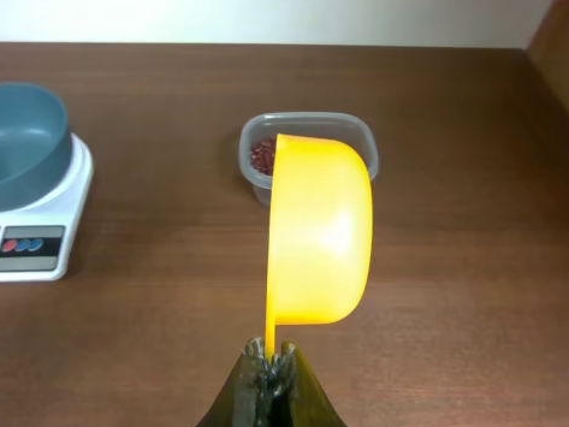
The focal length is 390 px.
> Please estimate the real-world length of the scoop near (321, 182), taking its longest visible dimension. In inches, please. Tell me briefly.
Along its longest axis, the scoop near (321, 182) measures 2.1in.
